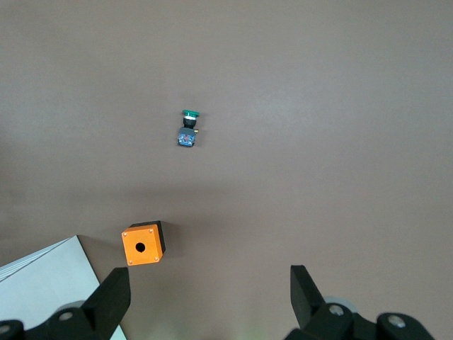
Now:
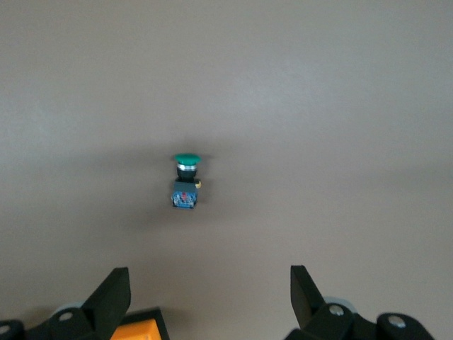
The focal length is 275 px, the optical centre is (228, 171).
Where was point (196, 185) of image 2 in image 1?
[195, 131]
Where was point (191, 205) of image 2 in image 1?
[190, 144]
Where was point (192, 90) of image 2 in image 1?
[199, 68]
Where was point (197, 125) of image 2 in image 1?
[200, 92]
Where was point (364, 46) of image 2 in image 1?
[313, 50]
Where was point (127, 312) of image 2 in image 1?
[137, 222]
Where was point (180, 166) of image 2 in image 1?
[185, 116]
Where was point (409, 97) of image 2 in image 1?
[341, 86]
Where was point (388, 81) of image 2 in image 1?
[328, 74]
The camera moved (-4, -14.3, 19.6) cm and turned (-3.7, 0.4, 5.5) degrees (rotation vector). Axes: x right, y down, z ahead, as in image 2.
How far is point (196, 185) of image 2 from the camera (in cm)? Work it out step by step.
In image 1: (195, 131)
Lens distortion: small
With the camera's turn undone = (195, 131) rotated by (3.7, -0.4, -5.5) degrees = (188, 116)
Shift in y = 116 - 185 = -69 px
Pixels from centre = 116 - 171 = -55 px
Depth = (focal length × move down - pixels from centre × move ahead) / shift = (275 × (-14.3) - (-55) × 19.6) / (-69) = (-3932.5 - (-1078)) / (-69) = -2854.5 / (-69) = 41.4 cm
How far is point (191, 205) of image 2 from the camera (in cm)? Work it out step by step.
In image 1: (190, 144)
Lens distortion: small
With the camera's turn undone = (190, 144) rotated by (3.7, -0.4, -5.5) degrees = (184, 130)
Shift in y = 130 - 205 = -75 px
Pixels from centre = 130 - 171 = -41 px
Depth = (focal length × move down - pixels from centre × move ahead) / shift = (275 × (-14.3) - (-41) × 19.6) / (-75) = (-3932.5 - (-803.6)) / (-75) = -3128.9 / (-75) = 41.7 cm
